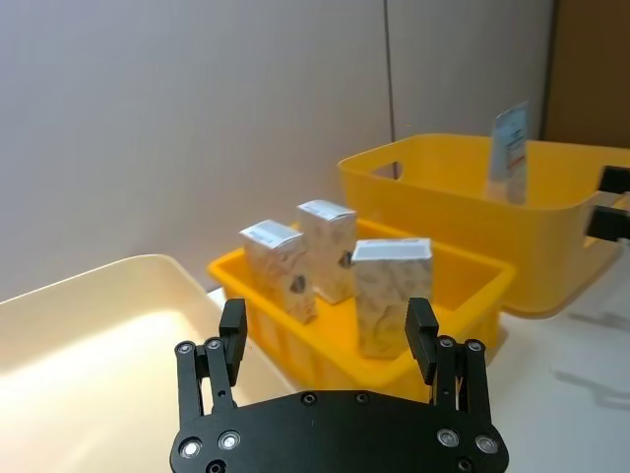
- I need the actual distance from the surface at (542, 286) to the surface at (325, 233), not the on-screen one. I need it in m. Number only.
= 0.208
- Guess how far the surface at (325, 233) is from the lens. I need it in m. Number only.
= 0.396
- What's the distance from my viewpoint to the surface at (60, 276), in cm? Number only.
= 39.5
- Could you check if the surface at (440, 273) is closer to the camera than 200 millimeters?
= no
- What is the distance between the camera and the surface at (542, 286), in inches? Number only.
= 13.8
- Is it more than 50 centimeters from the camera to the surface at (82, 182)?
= no
